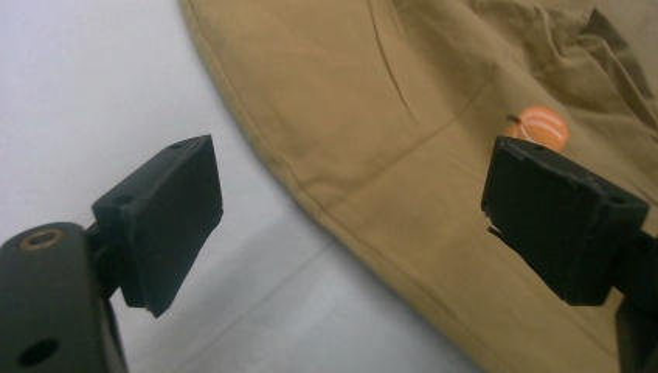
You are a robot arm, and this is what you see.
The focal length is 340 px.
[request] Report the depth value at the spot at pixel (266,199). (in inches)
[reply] 5.7 inches.
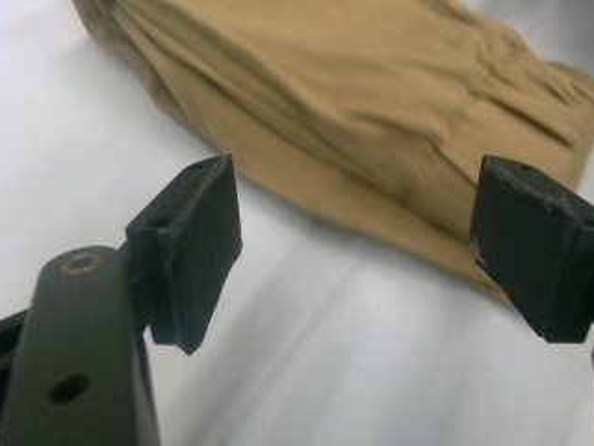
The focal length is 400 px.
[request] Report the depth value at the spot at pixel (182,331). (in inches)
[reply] 3.1 inches.
